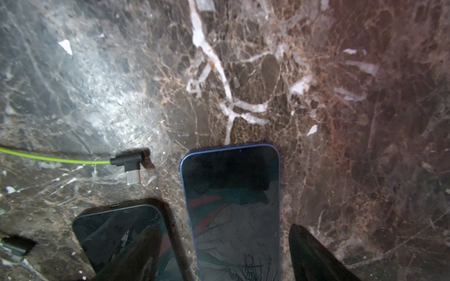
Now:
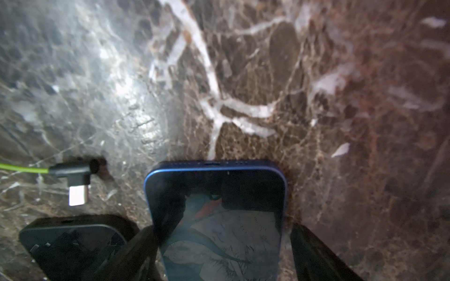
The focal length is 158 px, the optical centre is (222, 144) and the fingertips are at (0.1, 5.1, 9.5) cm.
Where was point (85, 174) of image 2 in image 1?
[138, 161]
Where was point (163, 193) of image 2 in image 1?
[194, 171]
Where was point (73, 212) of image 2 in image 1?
[117, 199]
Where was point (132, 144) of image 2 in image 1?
[171, 138]
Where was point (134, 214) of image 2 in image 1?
[168, 195]
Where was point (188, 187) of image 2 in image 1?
[212, 165]
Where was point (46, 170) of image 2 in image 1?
[107, 161]
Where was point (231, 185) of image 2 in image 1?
[242, 160]
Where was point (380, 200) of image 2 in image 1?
[343, 164]
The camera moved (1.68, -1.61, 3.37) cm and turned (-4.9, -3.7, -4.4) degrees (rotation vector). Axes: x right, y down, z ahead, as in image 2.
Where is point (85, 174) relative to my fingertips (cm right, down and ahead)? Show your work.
In image 1: (138, 161)
Lens distortion: small
With the camera's turn undone = (138, 161) rotated by (4.9, 3.7, 4.4) degrees = (150, 141)
Disparity in x = 150 - 85 = 65 px
Pixels from centre = 150 - 222 = -72 px
Depth = (focal length * move right - pixels from centre * move ahead) / disparity = (158 * 1.68 - (-72) * 3.37) / 65 = (265.44 - (-242.64)) / 65 = 508.08 / 65 = 7.8 cm
Right of the camera = (x - centre x) * depth / focal length = (85 - 222) * 7.8 / 158 = -6.8 cm
Down from the camera = (y - centre y) * depth / focal length = (174 - 144) * 7.8 / 158 = 1.5 cm
Offset = (right, down, depth) - fingertips = (-6.8, 1.5, 7.8) - (0.1, 5.1, 9.5) = (-6.9, -3.6, -1.7) cm
Between the fingers? no
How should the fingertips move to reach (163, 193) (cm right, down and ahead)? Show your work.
In image 1: (194, 171)
Lens distortion: small
With the camera's turn undone = (194, 171) rotated by (4.9, 3.7, 4.4) degrees = (203, 155)
Disparity in x = 203 - 163 = 40 px
Pixels from centre = 203 - 222 = -19 px
Depth = (focal length * move right - pixels from centre * move ahead) / disparity = (158 * 1.68 - (-19) * 3.37) / 40 = (265.44 - (-64.03)) / 40 = 329.47 / 40 = 8.2 cm
Right of the camera: about -3.1 cm
Down from the camera: about 2.4 cm
Offset = (right, down, depth) - fingertips = (-3.1, 2.4, 8.2) - (0.1, 5.1, 9.5) = (-3.2, -2.7, -1.3) cm
Between the fingers? no
